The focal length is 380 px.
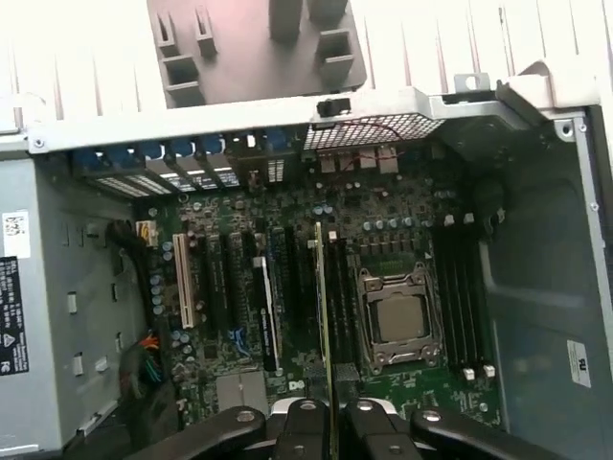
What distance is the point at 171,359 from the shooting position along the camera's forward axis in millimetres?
348

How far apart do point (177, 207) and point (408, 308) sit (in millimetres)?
241

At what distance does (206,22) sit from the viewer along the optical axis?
0.36 metres

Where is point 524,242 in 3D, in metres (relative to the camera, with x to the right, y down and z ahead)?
(0.184, 0.006, 0.315)

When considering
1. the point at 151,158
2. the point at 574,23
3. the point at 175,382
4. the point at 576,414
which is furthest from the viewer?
the point at 574,23

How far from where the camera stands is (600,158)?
0.23m

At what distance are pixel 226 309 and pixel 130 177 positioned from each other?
0.490 ft

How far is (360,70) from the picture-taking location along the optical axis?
398 mm

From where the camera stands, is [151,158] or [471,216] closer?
[151,158]

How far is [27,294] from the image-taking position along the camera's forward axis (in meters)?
0.21

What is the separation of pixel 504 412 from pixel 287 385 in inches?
8.47

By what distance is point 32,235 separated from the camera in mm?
210

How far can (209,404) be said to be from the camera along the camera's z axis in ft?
1.16

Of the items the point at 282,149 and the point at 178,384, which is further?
the point at 178,384

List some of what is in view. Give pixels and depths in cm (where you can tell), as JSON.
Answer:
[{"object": "socket", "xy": [397, 317], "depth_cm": 36.3}, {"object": "ram", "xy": [321, 307]}]

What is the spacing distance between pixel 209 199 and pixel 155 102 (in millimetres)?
118

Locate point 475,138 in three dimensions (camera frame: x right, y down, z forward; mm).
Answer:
(135, -77, 300)

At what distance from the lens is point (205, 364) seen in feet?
1.17
